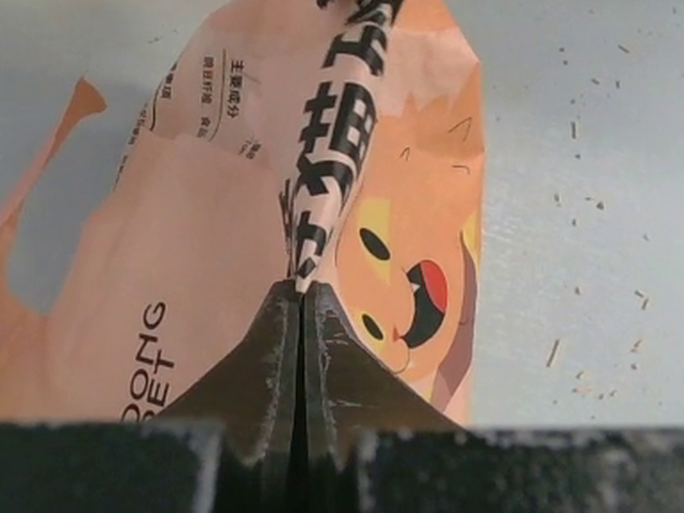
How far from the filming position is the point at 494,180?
0.333m

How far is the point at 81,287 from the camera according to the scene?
19.5 centimetres

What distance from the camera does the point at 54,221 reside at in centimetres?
27.0

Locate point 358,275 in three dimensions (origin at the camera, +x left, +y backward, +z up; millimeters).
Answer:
(-5, -188, -5)

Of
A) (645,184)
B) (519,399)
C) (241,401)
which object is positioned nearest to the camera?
(241,401)

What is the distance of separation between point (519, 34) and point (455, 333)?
0.201 m

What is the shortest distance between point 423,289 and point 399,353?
0.97 inches

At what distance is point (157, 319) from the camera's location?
0.182 metres

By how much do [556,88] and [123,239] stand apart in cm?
24.7

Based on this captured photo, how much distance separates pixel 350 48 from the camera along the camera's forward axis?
5.96 inches

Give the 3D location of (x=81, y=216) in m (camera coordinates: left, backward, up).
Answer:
(0.103, -0.273, 0.016)

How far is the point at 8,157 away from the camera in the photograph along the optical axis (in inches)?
10.57

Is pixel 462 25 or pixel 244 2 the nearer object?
pixel 244 2

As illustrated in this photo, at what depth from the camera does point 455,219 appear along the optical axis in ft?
0.760

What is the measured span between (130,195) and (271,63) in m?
0.058

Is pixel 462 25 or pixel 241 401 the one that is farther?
pixel 462 25

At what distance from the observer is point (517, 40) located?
0.352 m
